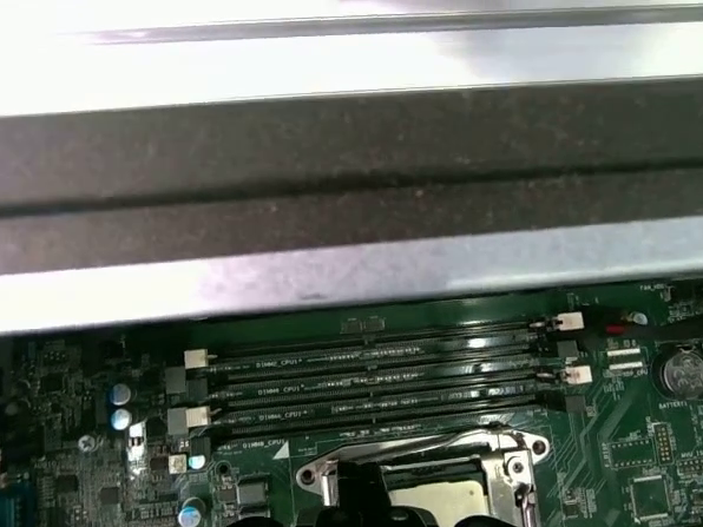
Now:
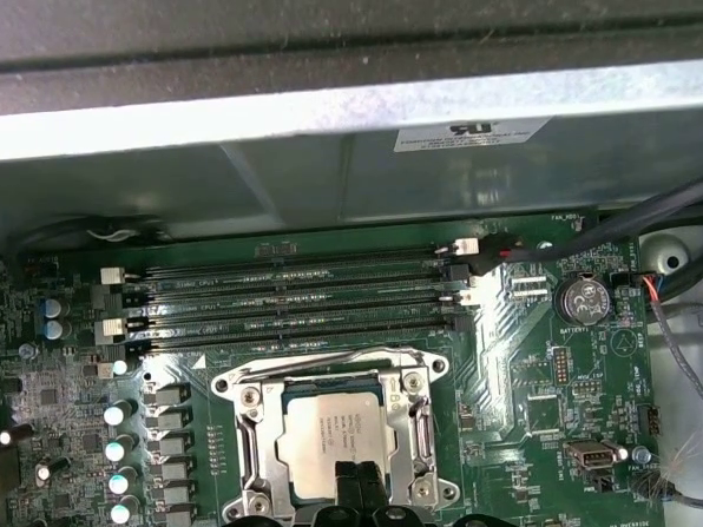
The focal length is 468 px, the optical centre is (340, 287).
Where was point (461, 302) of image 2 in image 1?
[565, 379]
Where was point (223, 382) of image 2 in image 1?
[309, 473]
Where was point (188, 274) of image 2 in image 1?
[269, 353]
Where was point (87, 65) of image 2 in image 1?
[501, 181]
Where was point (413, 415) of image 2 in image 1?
[519, 504]
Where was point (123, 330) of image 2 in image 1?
[207, 420]
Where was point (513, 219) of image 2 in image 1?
[601, 289]
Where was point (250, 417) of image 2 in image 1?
hidden
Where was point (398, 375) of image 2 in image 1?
[500, 460]
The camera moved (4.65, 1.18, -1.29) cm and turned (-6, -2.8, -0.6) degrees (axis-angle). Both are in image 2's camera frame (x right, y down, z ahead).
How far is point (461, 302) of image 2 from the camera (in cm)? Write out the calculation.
In image 1: (565, 379)
Lens distortion: small
Corrected for the turn = (565, 379) rotated by (6, 2.8, 0.6) degrees = (589, 333)
Parallax in x = 589 - 461 = 128 px
Pixels from centre = 589 - 340 = 249 px
Depth = (focal length × move right - pixels from centre × move ahead) / parallax = (468 × 4.65 - 249 × (-1.29)) / 128 = (2176.2 - (-321.21)) / 128 = 2497.41 / 128 = 19.5 cm
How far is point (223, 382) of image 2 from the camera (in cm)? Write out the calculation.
In image 1: (309, 473)
Lens distortion: small
Corrected for the turn = (309, 473) rotated by (6, 2.8, 0.6) degrees = (331, 418)
Parallax in x = 331 - 223 = 108 px
Pixels from centre = 331 - 340 = -9 px
Depth = (focal length × move right - pixels from centre × move ahead) / parallax = (468 × 4.65 - (-9) × (-1.29)) / 108 = (2176.2 - 11.61) / 108 = 2164.59 / 108 = 20.0 cm
